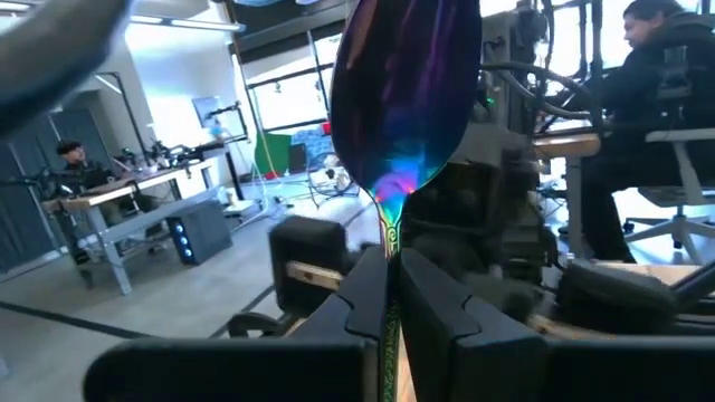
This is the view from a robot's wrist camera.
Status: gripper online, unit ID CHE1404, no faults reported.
<question>Please compare the spot at pixel [361, 49] and the spot at pixel [209, 58] and say which is nearer to the camera.</question>
<answer>spot at pixel [361, 49]</answer>
<question>Tell me which of the spot at pixel [305, 115] and the spot at pixel [105, 142] sits nearer to the lens.</question>
<answer>spot at pixel [105, 142]</answer>
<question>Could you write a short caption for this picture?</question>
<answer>A robot gripper holds up a shiny spoon in a bright workshop where people sit at their desks.</answer>
<question>What's the depth to the point at [402, 89], in cm? Leave out the unit.</question>
<answer>10</answer>
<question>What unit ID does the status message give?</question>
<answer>CHE1404</answer>
<question>How far from the camera would you say the spot at pixel [160, 270] is, in cm? Leave out the unit.</question>
<answer>335</answer>
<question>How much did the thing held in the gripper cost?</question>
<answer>I can't tell its price from a photo.</answer>
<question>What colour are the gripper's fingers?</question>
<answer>The gripper's fingers are black.</answer>
